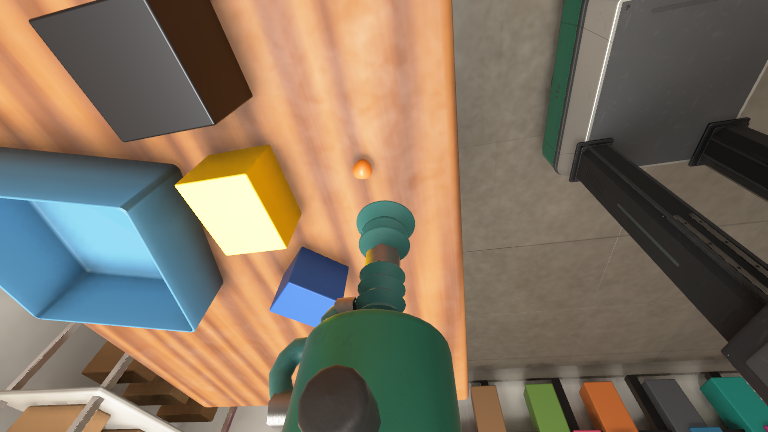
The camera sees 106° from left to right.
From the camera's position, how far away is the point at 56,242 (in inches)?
15.00

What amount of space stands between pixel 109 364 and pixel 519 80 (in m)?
2.046

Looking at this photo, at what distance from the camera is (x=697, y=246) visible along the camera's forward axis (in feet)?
1.833

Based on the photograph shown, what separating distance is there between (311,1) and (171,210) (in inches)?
9.61

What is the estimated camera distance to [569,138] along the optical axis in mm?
937

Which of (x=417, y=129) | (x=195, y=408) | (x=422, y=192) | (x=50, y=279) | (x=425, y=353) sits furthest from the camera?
(x=195, y=408)

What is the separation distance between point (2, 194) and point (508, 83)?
1.184m

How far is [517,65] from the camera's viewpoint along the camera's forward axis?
99.9cm

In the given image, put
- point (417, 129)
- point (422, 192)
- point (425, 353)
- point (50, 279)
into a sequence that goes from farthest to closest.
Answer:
point (50, 279)
point (422, 192)
point (417, 129)
point (425, 353)

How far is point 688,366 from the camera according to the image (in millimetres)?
2107

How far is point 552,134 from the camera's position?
3.343 ft

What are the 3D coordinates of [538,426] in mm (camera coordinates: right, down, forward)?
(992, 1351, 1882)

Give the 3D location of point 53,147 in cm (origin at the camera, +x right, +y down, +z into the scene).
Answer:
(-34.6, -7.2, 30.7)

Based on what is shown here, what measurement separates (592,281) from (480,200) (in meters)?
0.908

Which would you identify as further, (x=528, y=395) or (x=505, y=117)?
(x=528, y=395)

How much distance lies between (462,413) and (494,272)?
4.179 feet

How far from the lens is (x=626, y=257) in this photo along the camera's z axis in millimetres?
1528

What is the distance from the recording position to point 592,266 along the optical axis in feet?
5.183

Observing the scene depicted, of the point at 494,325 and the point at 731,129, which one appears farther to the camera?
the point at 494,325

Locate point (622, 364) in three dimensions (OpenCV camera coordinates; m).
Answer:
(1.785, 1.112, 2.195)

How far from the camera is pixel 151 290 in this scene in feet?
1.350

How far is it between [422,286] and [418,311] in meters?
0.062
